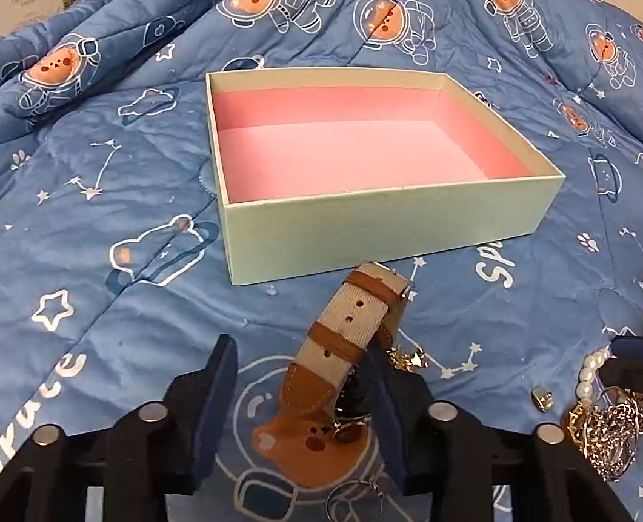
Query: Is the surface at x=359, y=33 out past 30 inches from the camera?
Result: nope
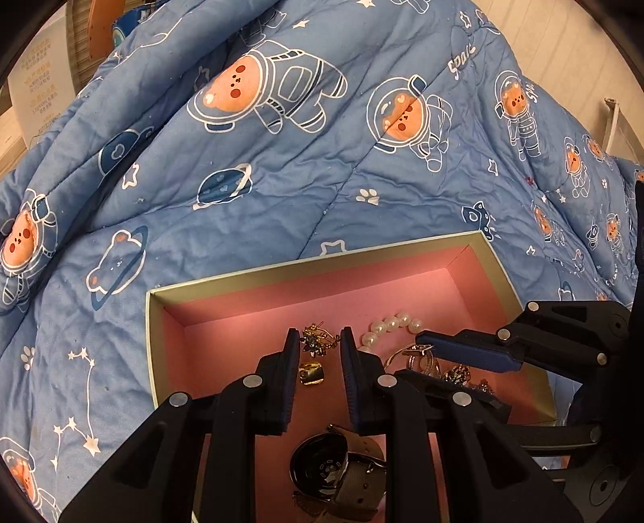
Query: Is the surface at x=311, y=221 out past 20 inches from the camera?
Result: nope
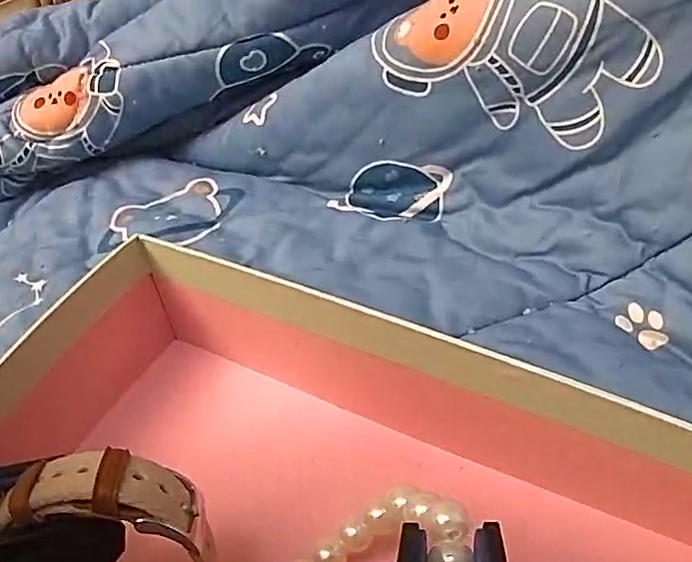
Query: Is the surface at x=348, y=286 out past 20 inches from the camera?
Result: nope
